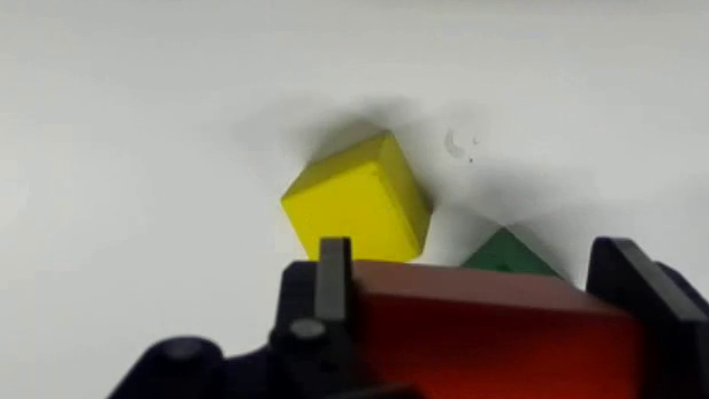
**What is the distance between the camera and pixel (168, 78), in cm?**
39.7

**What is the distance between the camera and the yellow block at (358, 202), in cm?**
34.7

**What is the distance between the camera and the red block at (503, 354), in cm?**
14.5

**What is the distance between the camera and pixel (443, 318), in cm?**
14.5

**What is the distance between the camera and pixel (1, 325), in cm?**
46.7

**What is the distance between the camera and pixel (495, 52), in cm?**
36.4

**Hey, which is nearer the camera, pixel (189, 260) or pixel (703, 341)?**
pixel (703, 341)

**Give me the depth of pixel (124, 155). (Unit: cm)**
41.6

